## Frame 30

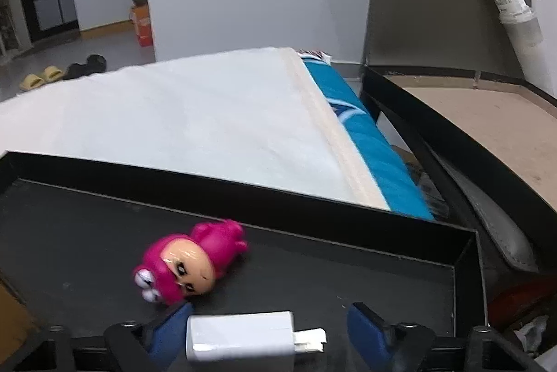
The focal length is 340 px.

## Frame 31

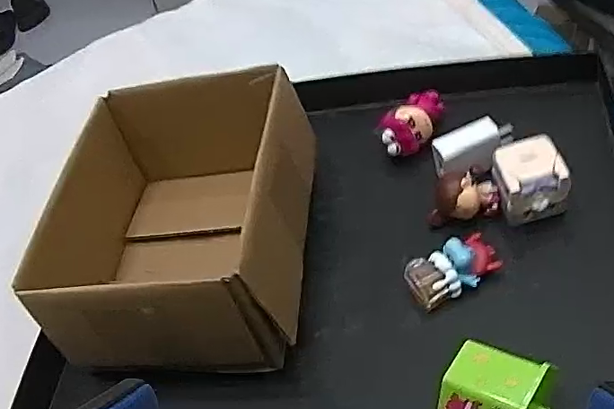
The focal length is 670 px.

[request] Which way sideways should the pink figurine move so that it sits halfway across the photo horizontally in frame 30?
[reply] Right
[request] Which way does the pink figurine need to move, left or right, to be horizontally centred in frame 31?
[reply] Left
